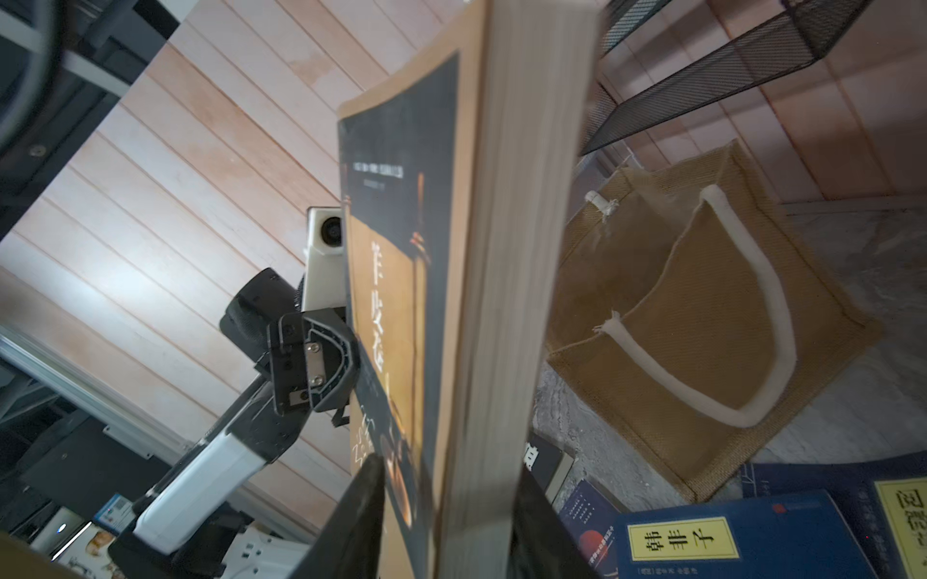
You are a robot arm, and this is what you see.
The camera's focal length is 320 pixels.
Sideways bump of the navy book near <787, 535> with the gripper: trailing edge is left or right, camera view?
left
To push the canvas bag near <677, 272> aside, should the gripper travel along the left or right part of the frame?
right
